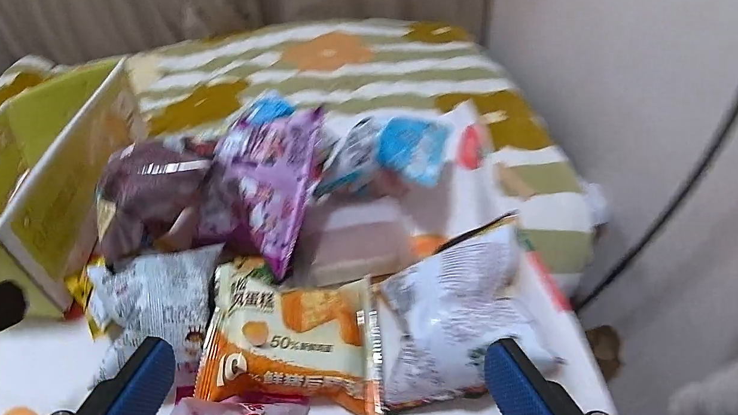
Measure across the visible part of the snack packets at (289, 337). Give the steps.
Real size ~ 11.7 cm
Edges: (208, 326), (381, 350)
Size in the image = sqrt((381 - 208)**2 + (350 - 326)**2) = 175 px
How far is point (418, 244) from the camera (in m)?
0.316
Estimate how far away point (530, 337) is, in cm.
18.4
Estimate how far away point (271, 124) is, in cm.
27.6
